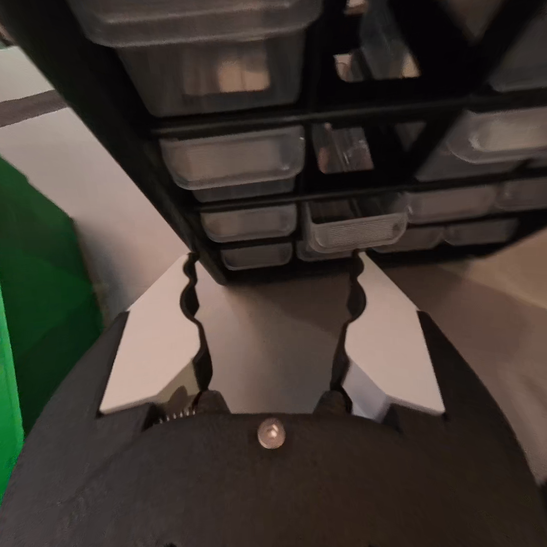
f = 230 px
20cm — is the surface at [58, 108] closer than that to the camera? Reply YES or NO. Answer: NO.
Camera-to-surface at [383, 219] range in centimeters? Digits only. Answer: 12.9
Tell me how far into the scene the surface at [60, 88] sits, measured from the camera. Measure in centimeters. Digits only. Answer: 6.0
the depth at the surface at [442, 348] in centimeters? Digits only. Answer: 7.2
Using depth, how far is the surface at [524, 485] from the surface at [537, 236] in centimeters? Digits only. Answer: 30.9
